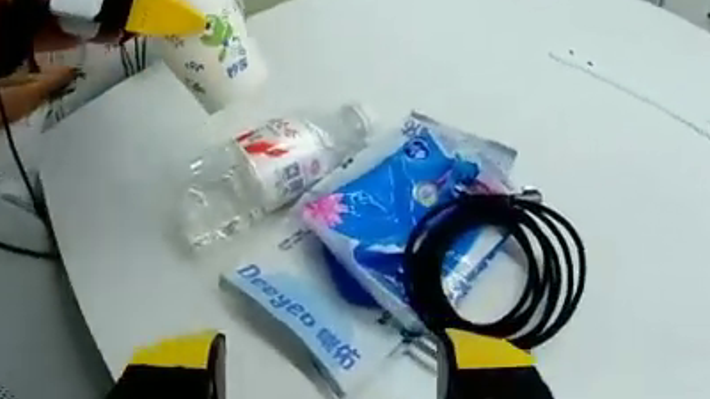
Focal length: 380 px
<question>Cutting away the image from the top down, is the bottle at x=254, y=174 gone before the white paper cup?
[A] yes [B] no</question>
<answer>[B] no</answer>
<question>Which would survive longer if the image were gradually cropped from the right: the white paper cup or the blue tissue packet at x=364, y=210?
[A] the white paper cup [B] the blue tissue packet</question>
<answer>[A] the white paper cup</answer>
<question>In a top-bottom mirrored copy of this photo, which side shows the white paper cup, right or left?
[A] right [B] left</question>
<answer>[B] left</answer>
<question>Which direction, right or left, would the bottle at x=254, y=174 need to go to end up on the other side of the blue tissue packet at x=364, y=210 as seen by the camera?
[A] right [B] left</question>
<answer>[A] right</answer>
